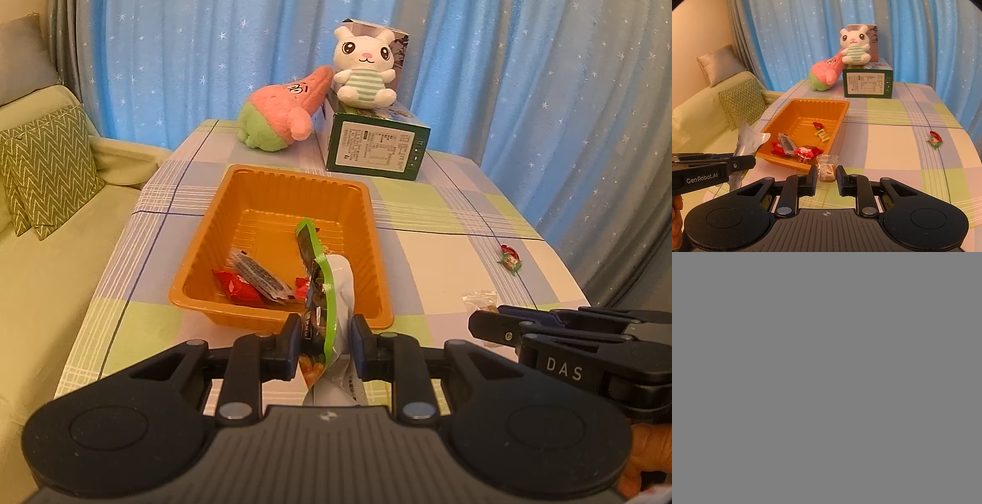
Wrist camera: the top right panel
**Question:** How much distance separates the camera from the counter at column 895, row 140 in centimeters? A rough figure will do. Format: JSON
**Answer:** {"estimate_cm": 39}

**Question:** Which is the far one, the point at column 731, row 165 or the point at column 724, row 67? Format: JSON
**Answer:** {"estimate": "point at column 724, row 67"}

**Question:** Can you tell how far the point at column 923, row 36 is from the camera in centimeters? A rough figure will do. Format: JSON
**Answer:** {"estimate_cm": 52}

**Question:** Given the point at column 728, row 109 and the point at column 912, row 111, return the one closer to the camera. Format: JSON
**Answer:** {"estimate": "point at column 912, row 111"}

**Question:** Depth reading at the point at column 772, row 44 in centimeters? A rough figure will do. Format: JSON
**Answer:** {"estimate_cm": 107}

